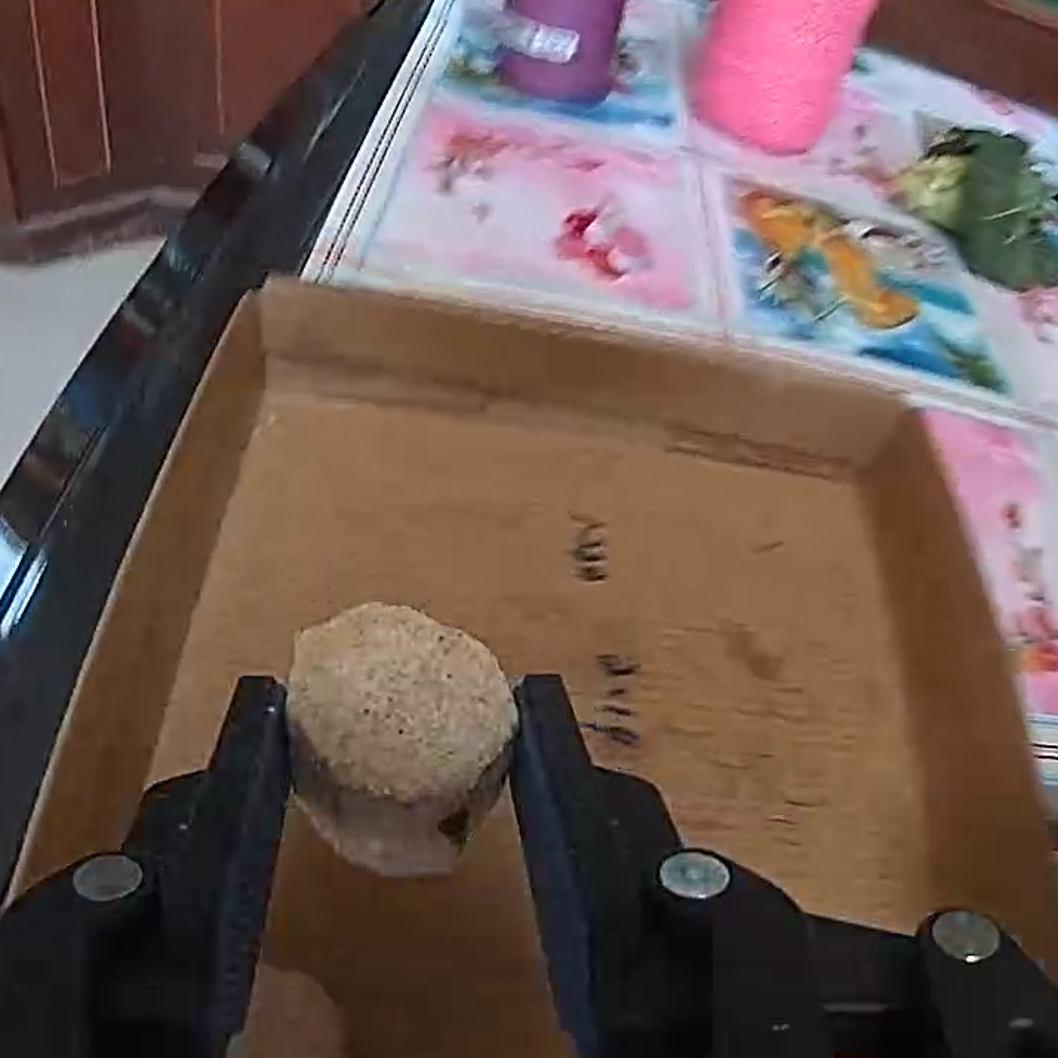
1. Hey, how would you shift the cardboard tray located at 738,551 so it ends up where the round beige crumbly cake located at 400,706 is? Use the camera's left/right, up/down and forward/back. Use cm.
left: 9.6, down: 0.4, back: 13.7
2. Is the width of the round beige crumbly cake smaller than 5.6 cm?
Yes.
